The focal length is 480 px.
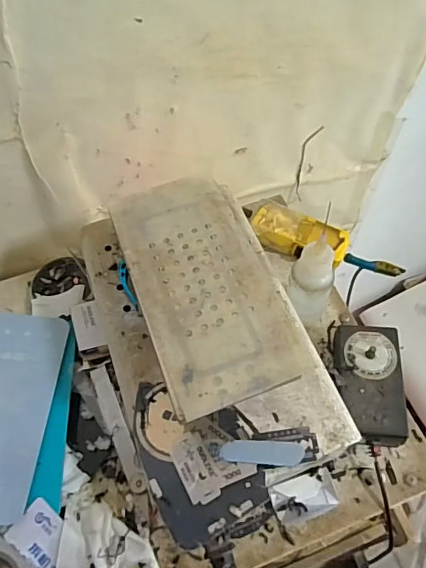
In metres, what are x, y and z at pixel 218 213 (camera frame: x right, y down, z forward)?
(0.004, -0.049, 0.334)

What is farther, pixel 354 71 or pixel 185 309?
pixel 354 71

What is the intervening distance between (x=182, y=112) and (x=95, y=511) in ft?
1.165

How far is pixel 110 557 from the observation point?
33.4 cm

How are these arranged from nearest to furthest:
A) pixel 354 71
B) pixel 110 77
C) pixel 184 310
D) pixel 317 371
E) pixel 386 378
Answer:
pixel 184 310 → pixel 317 371 → pixel 386 378 → pixel 110 77 → pixel 354 71

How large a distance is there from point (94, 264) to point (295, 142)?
284 mm

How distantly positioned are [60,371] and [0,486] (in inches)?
3.65

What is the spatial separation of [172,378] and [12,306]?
0.829 feet

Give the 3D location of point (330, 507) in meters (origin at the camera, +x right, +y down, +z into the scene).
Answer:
(0.086, 0.163, 0.349)

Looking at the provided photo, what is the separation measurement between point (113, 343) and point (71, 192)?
210 mm

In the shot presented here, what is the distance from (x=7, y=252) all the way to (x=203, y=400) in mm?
367

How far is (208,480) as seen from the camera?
291 mm

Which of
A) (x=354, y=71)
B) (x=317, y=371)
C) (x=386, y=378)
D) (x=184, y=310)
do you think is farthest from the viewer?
(x=354, y=71)

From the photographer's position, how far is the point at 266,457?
29.5 cm

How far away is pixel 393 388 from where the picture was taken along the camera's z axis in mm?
360

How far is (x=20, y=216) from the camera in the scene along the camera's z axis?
0.506m

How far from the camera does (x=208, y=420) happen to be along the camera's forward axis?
0.312 metres

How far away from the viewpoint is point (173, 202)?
0.343 metres

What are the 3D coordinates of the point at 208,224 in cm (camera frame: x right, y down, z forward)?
(-0.3, -4.1, 32.9)

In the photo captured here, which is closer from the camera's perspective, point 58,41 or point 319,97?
point 58,41

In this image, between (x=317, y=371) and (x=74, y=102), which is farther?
(x=74, y=102)

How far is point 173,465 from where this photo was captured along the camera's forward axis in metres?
0.300

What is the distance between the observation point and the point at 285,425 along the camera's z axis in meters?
0.309
